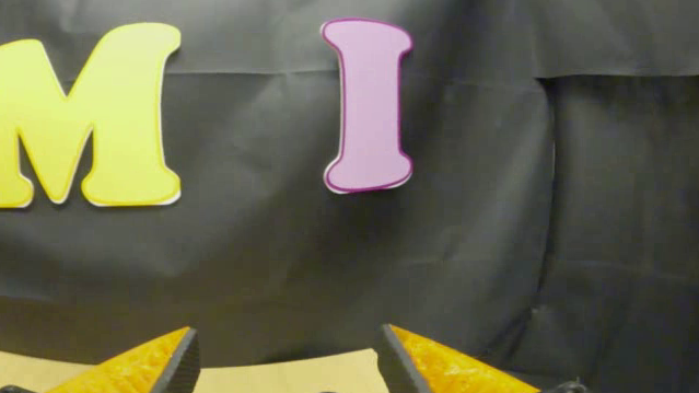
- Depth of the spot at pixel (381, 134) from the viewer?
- 0.600 metres
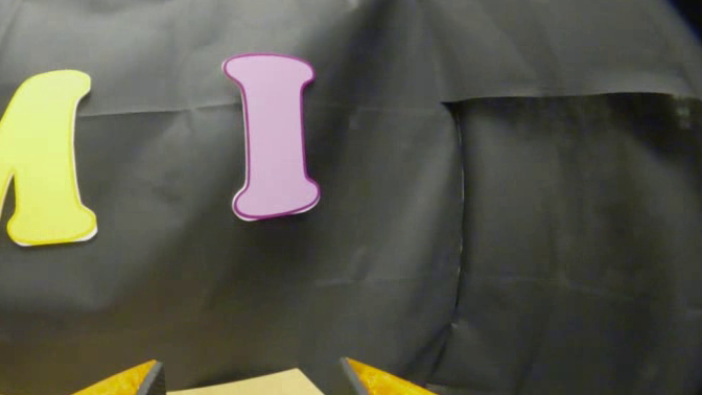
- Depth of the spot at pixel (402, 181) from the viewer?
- 0.753 metres
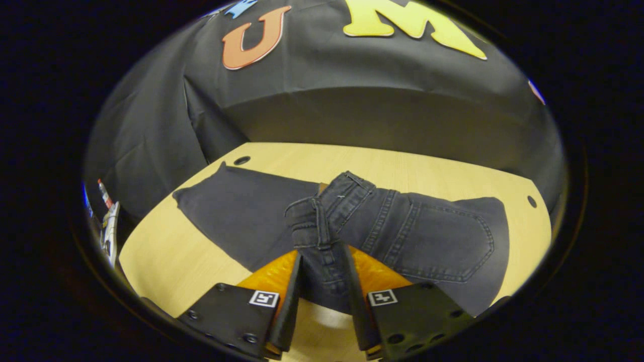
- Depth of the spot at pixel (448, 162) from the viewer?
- 0.291 metres
